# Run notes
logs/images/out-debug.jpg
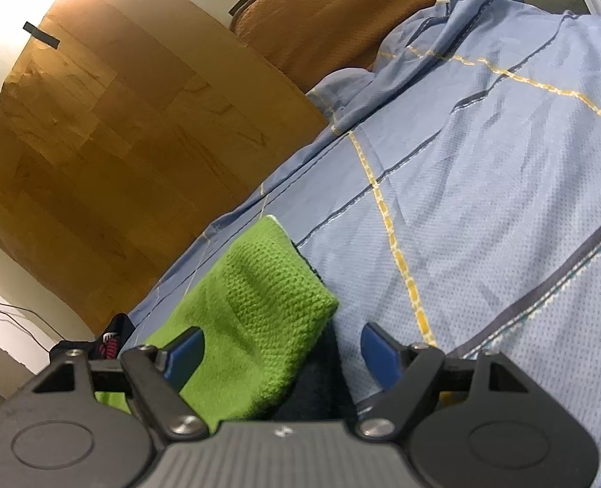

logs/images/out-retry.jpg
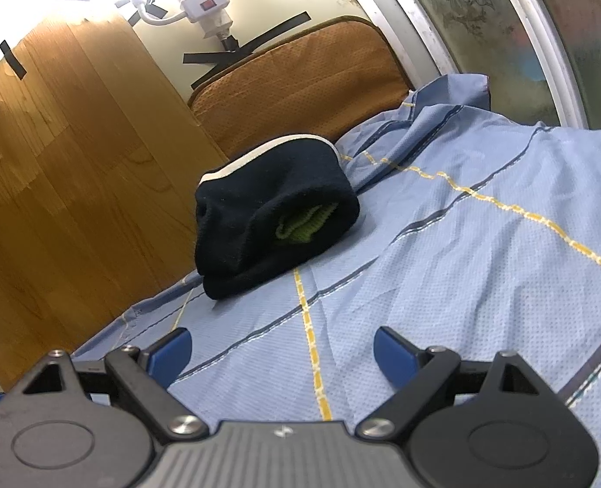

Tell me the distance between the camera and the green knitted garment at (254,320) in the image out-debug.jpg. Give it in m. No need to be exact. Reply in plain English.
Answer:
The z-distance from the camera to the green knitted garment at (254,320) in the image out-debug.jpg is 0.18 meters.
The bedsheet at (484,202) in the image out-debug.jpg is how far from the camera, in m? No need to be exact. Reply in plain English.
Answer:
The distance between the camera and the bedsheet at (484,202) in the image out-debug.jpg comes out to 0.15 meters.
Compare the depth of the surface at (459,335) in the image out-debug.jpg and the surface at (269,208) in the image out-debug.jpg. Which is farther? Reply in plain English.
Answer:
As for the surface at (459,335) in the image out-debug.jpg and the surface at (269,208) in the image out-debug.jpg, the farther away is the surface at (269,208) in the image out-debug.jpg.
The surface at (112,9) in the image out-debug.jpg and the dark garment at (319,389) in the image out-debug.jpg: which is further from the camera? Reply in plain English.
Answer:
Of the surface at (112,9) in the image out-debug.jpg and the dark garment at (319,389) in the image out-debug.jpg, the more remote from the camera is the surface at (112,9) in the image out-debug.jpg.
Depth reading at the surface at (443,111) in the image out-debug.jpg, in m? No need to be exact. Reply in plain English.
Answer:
Along the camera's viewing axis, the surface at (443,111) in the image out-debug.jpg is 0.24 meters out.
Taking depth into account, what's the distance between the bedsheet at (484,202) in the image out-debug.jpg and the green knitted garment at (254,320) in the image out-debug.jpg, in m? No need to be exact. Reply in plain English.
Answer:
Measured in 3D, the distance from the bedsheet at (484,202) in the image out-debug.jpg to the green knitted garment at (254,320) in the image out-debug.jpg is 0.14 meters.
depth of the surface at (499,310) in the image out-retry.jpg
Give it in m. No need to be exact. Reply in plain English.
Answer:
The picture puts the surface at (499,310) in the image out-retry.jpg at a depth of 0.13 meters.
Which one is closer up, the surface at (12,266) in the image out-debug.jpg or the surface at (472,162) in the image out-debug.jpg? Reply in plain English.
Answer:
Of the surface at (472,162) in the image out-debug.jpg and the surface at (12,266) in the image out-debug.jpg, the one nearer the lens is the surface at (472,162) in the image out-debug.jpg.
